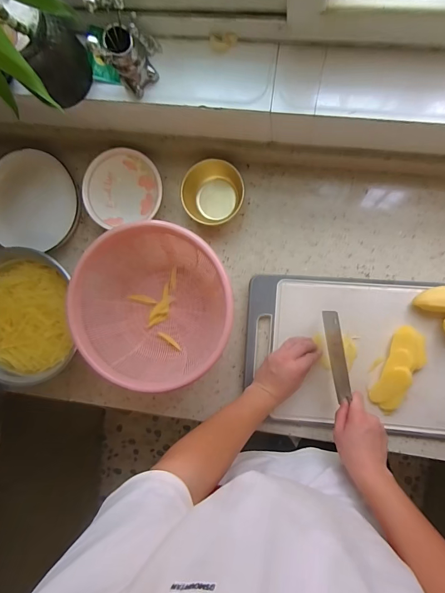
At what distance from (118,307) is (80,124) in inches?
13.04

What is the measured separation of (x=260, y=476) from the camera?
1.428ft

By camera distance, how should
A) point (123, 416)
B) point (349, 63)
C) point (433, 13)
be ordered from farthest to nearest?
point (123, 416) > point (349, 63) > point (433, 13)

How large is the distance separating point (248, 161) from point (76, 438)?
136.8 centimetres

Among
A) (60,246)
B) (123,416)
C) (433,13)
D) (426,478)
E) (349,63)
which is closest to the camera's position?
(433,13)

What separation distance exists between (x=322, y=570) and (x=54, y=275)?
0.643m

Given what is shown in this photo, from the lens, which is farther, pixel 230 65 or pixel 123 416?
pixel 123 416

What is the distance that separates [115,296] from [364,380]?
0.505m

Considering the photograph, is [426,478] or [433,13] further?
[426,478]

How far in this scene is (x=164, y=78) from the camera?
572 mm

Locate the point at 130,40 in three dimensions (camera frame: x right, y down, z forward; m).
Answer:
(-0.121, -0.342, 0.513)

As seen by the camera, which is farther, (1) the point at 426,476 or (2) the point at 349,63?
(1) the point at 426,476

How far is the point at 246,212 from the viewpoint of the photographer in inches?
27.05

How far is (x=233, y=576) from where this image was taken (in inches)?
10.22

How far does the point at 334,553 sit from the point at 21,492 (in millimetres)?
1524

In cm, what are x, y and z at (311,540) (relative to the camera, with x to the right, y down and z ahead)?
(8.4, 22.9, 30.1)

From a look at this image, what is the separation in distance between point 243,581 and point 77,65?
2.196ft

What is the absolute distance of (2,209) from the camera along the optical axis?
2.467 feet

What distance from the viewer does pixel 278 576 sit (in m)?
0.261

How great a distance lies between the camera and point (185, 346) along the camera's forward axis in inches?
27.54

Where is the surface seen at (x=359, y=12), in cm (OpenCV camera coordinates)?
(17.2, -35.0, 45.6)

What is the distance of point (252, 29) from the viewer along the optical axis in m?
0.537

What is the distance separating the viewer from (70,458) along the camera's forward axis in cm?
148.2
